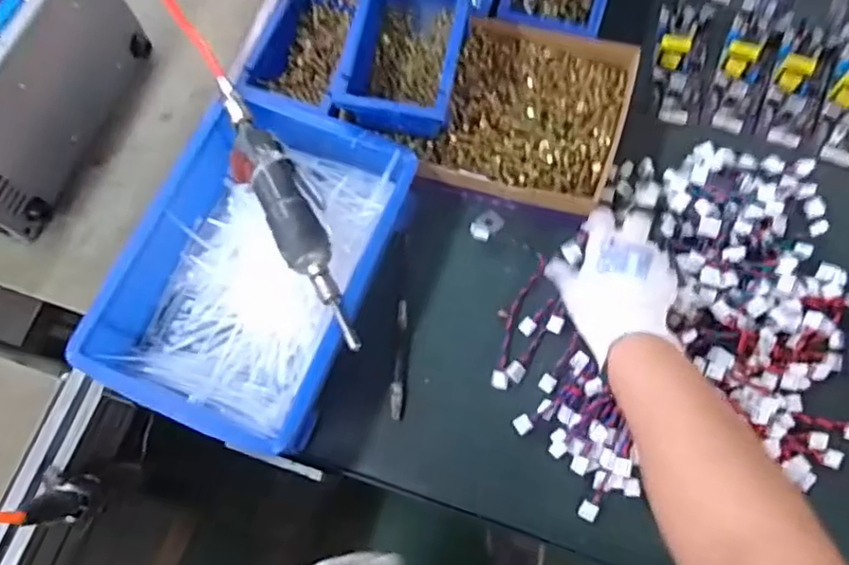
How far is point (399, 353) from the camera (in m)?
0.586
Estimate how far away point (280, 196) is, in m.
0.535
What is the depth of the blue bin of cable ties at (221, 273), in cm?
58.5
